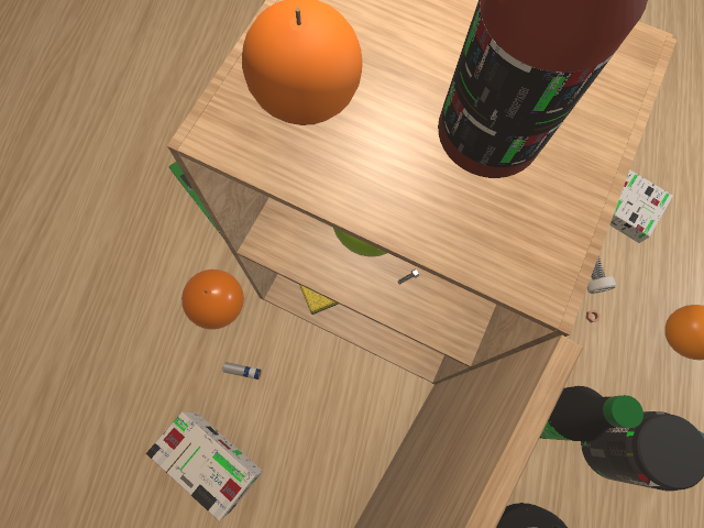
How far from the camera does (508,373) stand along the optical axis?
375 millimetres

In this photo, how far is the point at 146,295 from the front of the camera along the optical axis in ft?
2.443

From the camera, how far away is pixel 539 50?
8.90 inches

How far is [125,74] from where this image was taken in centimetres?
85.1

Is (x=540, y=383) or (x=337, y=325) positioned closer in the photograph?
(x=540, y=383)

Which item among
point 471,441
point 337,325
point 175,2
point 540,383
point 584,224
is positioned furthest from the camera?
point 175,2

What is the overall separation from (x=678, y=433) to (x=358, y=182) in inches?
19.42

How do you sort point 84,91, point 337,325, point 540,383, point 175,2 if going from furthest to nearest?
1. point 175,2
2. point 84,91
3. point 337,325
4. point 540,383

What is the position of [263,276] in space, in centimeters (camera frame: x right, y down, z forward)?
(-11.6, 1.7, 68.2)

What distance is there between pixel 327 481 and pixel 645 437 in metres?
0.382

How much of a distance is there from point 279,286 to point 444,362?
254 mm

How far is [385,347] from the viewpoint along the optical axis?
72.5 cm

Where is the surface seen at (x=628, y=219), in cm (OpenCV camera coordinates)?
(40.9, -6.6, 76.8)

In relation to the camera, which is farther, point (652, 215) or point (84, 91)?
point (84, 91)

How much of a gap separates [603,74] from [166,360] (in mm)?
619

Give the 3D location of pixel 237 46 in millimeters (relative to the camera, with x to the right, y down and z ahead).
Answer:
(-80, -151, 361)

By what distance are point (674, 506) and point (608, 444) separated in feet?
0.535

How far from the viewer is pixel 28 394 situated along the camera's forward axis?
0.700 metres

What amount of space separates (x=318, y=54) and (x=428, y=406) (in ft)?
1.583

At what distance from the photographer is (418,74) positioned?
359 millimetres

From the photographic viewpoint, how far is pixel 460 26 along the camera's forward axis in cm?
37.2

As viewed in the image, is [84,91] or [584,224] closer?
[584,224]

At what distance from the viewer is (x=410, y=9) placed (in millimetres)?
375
